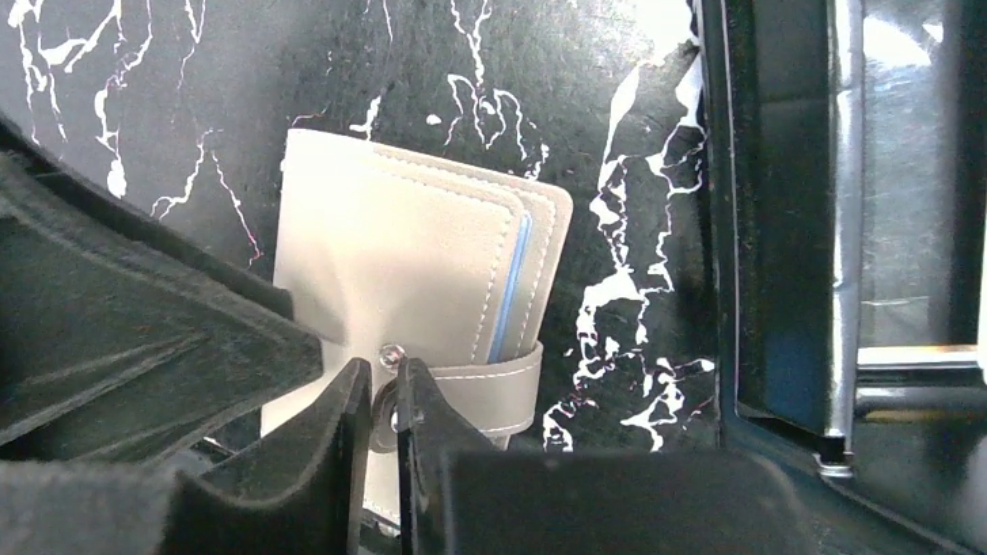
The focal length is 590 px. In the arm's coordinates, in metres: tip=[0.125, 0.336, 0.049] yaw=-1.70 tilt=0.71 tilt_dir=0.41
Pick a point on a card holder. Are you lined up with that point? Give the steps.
Card holder: at (421, 244)
Where the gripper would land if it went straight down: (408, 349)
Error right in the picture ~ 0.003 m
Error up in the picture ~ 0.030 m
Picture right, in the arm's axes = (cos(yaw), sin(yaw)) = (cos(-1.70), sin(-1.70)) = (-0.129, -0.992)
Picture up, in the arm's axes = (-sin(yaw), cos(yaw)) = (0.992, -0.129)
Move = error right * picture right + error up * picture up = 0.003 * (-0.129, -0.992) + 0.030 * (0.992, -0.129) = (0.029, -0.007) m
Goal = tip + move = (0.125, 0.336) + (0.029, -0.007) = (0.154, 0.329) m
Distance to move = sqrt(0.029**2 + (-0.007)**2) = 0.030 m
Lined up (within 0.02 m)? 0.030 >= 0.02, so no
